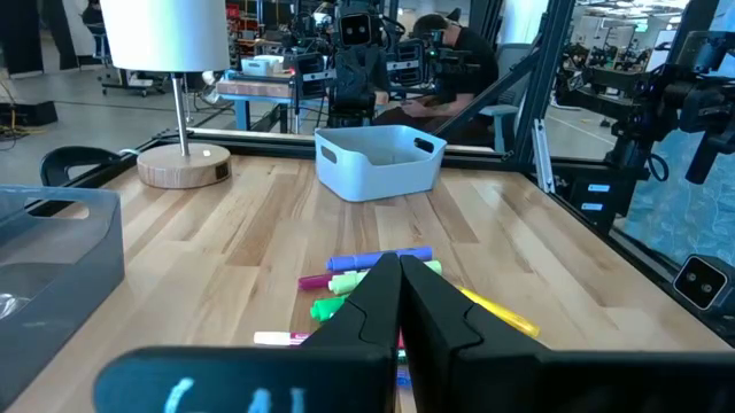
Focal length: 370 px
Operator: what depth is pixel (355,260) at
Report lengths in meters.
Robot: 0.382 m
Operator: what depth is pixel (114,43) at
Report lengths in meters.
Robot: 0.478 m
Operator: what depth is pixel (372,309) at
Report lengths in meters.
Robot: 0.070 m
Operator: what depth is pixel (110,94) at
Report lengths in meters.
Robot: 4.382 m
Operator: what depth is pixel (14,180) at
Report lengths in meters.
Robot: 2.354 m
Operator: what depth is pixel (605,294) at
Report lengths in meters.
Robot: 0.399 m
